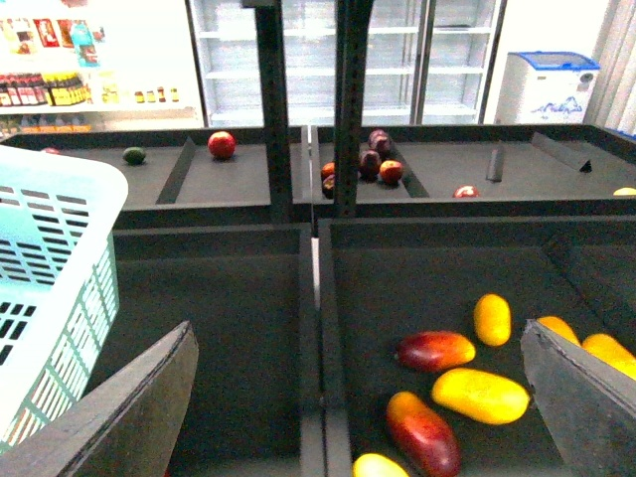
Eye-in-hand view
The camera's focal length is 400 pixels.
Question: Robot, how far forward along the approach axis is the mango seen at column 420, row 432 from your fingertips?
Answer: 22.1 centimetres along the approach axis.

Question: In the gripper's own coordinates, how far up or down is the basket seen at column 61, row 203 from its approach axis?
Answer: It's 8.3 centimetres down.

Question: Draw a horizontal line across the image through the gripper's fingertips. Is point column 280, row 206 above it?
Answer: Yes.

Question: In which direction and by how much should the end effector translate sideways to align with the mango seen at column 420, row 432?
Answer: About 11.4 centimetres to the right, I think.

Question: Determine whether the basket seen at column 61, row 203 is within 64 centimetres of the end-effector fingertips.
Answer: yes

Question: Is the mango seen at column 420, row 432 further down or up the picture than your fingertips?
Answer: In the picture, the mango seen at column 420, row 432 appears further down.

